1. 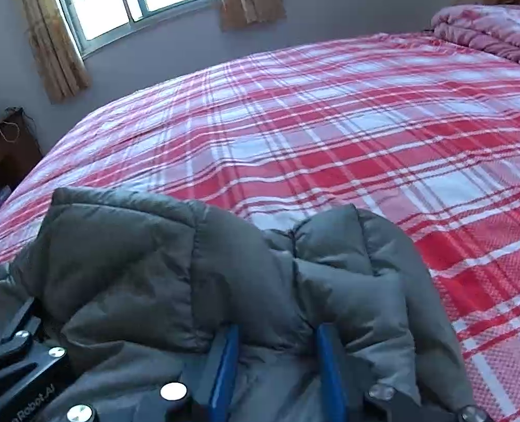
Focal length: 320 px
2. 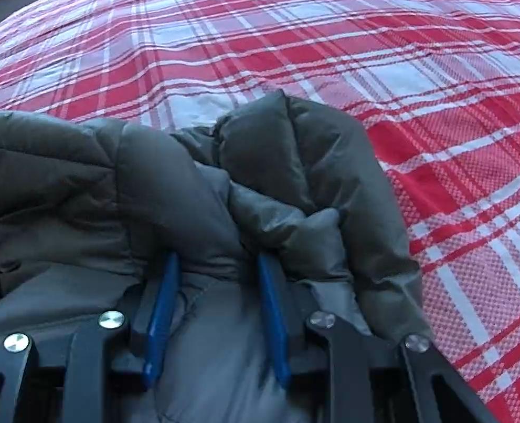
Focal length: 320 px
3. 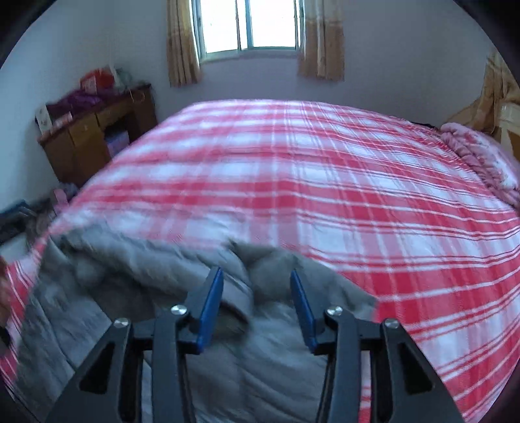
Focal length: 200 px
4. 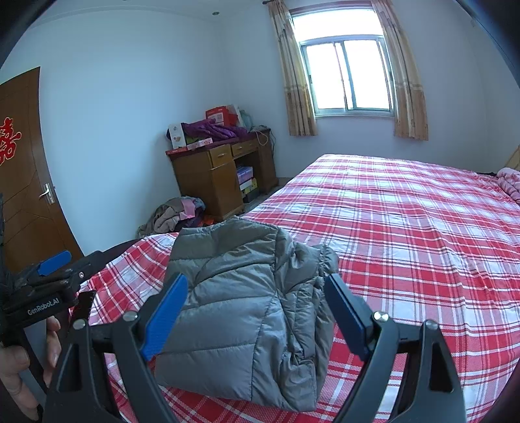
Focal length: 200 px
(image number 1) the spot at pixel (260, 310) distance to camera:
111 millimetres
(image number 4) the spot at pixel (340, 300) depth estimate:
94 millimetres
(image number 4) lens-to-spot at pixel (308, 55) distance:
1699 millimetres
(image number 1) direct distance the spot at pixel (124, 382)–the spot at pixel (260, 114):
461 millimetres
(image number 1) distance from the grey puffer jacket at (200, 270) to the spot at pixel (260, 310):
26 millimetres
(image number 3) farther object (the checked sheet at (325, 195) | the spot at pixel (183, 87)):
The spot at pixel (183, 87)
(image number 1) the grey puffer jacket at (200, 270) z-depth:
114 millimetres
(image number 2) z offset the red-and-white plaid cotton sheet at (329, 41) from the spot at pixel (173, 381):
184 millimetres
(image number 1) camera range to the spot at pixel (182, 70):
1888 millimetres
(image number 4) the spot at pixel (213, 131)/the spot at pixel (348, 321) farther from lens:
The spot at pixel (213, 131)
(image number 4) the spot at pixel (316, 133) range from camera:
2030 millimetres
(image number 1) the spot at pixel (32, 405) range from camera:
73 millimetres
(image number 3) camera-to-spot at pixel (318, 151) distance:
442 millimetres
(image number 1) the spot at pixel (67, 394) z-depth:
82 millimetres
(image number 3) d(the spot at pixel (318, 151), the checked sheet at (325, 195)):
176 millimetres
